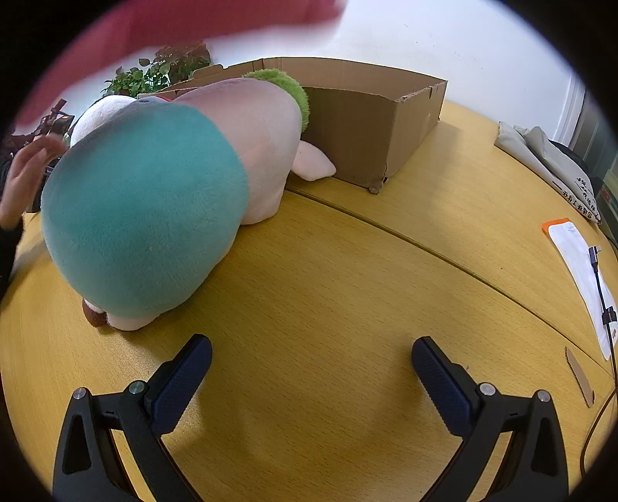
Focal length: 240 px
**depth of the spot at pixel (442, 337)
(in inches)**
4.3 in

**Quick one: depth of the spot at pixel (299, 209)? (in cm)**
16.5 cm

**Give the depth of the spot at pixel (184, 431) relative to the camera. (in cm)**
7.9 cm

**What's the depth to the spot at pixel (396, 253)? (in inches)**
5.6 in

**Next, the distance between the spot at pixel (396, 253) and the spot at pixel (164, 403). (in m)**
0.144 m

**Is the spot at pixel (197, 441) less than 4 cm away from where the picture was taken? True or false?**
false

